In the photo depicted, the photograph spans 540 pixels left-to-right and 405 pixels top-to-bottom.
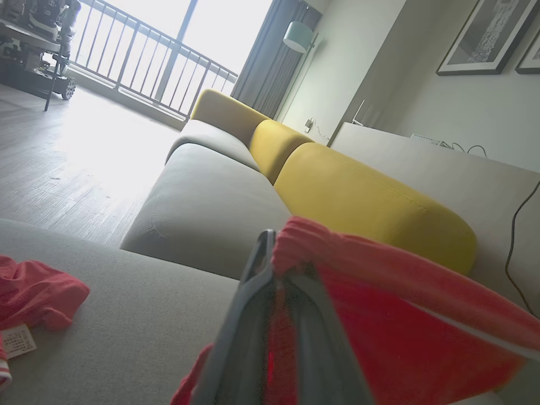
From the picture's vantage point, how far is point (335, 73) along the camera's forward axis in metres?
2.400

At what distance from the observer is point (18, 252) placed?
13.62 inches

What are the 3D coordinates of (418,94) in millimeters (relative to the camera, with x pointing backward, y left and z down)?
(-1765, -959, -703)

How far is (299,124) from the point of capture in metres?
2.763

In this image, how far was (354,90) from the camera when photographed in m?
1.953

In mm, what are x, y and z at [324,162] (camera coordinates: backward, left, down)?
(-1310, -257, -191)

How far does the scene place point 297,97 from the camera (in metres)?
3.114

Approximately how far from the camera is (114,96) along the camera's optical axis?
3424 mm

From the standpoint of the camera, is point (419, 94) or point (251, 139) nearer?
point (419, 94)

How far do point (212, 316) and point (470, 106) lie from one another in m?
1.625

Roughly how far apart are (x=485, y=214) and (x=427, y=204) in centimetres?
27.7

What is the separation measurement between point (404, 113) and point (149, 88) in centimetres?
314.8

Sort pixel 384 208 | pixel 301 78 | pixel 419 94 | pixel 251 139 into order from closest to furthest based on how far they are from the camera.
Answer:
pixel 384 208
pixel 419 94
pixel 251 139
pixel 301 78

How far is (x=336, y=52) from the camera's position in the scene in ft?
8.456

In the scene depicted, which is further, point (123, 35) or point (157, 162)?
point (123, 35)

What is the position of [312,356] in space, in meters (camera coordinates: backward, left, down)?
(-0.060, -0.010, 0.035)

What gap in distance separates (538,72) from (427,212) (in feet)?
3.292

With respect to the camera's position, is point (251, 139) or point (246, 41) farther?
point (246, 41)

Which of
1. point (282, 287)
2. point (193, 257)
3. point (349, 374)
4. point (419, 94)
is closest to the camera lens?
point (349, 374)

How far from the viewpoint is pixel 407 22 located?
1.827 metres

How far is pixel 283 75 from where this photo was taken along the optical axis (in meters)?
3.695

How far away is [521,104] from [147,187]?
1.909 metres
